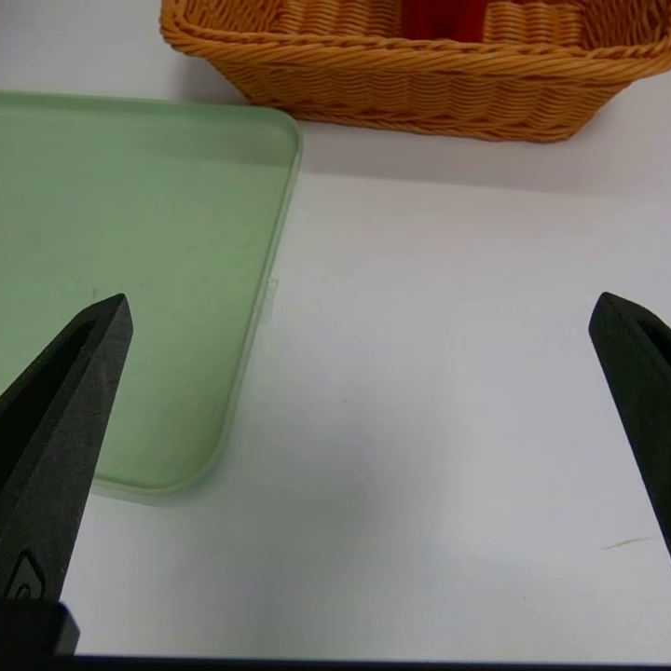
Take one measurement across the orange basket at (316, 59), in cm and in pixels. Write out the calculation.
Real size ≈ 25.0 cm
Edge pixels: (219, 70), (665, 70)
Apparent size = 665 - 219 = 446 px
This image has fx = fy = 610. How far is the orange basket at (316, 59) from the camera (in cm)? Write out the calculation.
Distance from the camera = focal length × real size / apparent size = 610 × 25.0 / 446 = 34.2 cm
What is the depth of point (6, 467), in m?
0.082
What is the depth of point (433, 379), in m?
0.326
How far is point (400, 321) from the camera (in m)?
0.345
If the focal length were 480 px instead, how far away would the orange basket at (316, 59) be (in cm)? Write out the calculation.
Distance from the camera = focal length × real size / apparent size = 480 × 25.0 / 446 = 26.9 cm
